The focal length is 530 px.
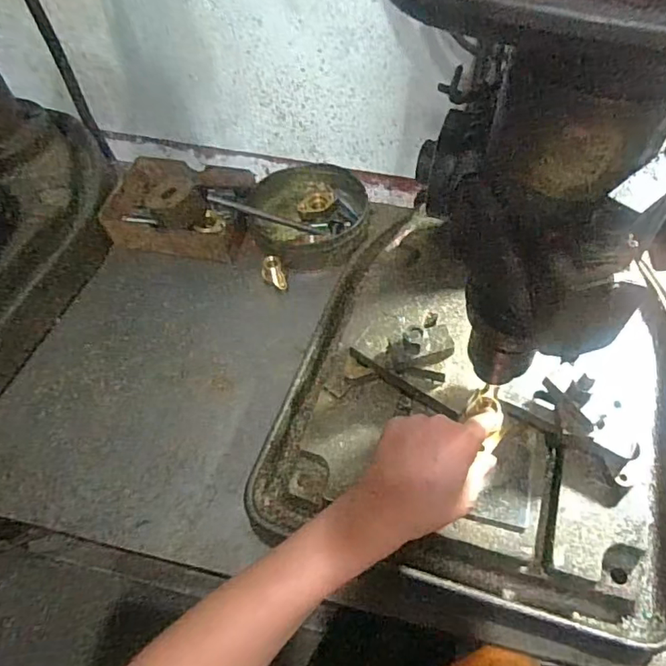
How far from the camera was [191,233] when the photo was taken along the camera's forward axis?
722mm

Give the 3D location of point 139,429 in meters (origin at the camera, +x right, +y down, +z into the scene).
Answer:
(-0.207, 0.105, 0.603)

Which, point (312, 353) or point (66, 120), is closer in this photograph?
point (312, 353)

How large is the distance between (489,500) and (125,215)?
22.88 inches

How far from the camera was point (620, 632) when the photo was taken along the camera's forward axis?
1.346 ft

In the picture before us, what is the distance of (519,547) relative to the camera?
16.54 inches

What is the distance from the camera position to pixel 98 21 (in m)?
1.345

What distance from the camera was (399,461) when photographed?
37.5 cm

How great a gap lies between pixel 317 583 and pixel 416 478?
0.092 meters

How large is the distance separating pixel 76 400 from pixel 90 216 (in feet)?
0.799

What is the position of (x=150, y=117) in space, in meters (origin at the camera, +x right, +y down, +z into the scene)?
(-0.504, -0.607, 1.555)

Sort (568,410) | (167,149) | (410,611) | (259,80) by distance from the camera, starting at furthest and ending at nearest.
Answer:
(167,149) > (259,80) > (410,611) > (568,410)

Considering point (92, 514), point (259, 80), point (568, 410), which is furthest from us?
point (259, 80)

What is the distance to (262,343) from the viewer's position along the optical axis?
0.644 meters

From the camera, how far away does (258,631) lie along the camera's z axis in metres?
0.331

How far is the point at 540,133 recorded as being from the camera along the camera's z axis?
224mm

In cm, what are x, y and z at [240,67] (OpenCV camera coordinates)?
(-21.8, -64.4, 131.8)

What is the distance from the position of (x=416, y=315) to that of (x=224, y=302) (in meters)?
0.253

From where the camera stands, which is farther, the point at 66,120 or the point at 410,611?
the point at 66,120

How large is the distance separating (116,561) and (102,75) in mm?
1200

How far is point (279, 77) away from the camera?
130.7cm

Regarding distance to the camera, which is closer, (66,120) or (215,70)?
(66,120)

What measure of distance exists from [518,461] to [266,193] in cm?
50.8
